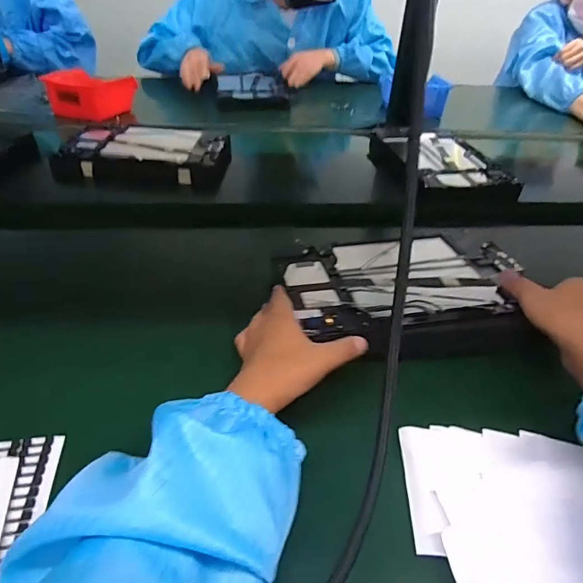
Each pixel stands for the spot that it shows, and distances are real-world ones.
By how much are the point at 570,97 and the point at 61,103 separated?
106.0 cm

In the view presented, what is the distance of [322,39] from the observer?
3.427 ft

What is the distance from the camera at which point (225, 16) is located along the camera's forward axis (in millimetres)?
1019

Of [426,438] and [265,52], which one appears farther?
[265,52]

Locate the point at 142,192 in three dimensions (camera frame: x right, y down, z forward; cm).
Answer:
(-22.5, -15.0, 64.9)

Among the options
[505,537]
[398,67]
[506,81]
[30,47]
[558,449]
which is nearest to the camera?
[505,537]

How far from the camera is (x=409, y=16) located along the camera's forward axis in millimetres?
723

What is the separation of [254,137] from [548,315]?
930mm

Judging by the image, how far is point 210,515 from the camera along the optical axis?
0.665 ft

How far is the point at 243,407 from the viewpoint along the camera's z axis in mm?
263

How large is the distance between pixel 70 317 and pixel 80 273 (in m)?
0.053

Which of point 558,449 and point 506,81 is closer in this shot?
point 558,449

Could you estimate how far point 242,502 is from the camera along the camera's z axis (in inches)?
8.37

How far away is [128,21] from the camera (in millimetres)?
1800

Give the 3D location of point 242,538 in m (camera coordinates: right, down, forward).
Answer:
(-0.023, 0.114, 0.205)

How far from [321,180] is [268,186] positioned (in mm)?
161

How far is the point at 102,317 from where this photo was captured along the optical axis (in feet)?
1.764

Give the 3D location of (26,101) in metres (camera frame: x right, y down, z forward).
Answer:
(-0.541, -0.389, 0.867)

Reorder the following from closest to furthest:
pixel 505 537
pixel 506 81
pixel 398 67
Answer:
pixel 505 537 → pixel 398 67 → pixel 506 81

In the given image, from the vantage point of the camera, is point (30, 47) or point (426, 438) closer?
point (426, 438)

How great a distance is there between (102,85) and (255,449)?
794 millimetres

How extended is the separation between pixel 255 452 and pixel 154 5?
213.9cm

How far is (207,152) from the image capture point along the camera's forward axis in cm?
65.8
